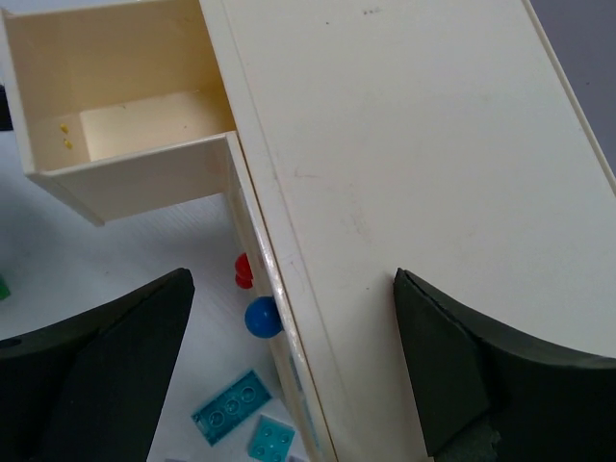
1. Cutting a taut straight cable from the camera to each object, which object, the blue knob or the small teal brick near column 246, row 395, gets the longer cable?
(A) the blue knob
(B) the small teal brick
B
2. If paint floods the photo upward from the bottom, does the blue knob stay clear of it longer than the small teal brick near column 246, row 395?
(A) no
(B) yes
B
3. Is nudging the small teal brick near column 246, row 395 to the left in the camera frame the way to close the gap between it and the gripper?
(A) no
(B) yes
A
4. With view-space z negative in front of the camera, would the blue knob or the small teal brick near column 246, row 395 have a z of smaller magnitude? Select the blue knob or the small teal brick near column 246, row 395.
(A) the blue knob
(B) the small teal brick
A
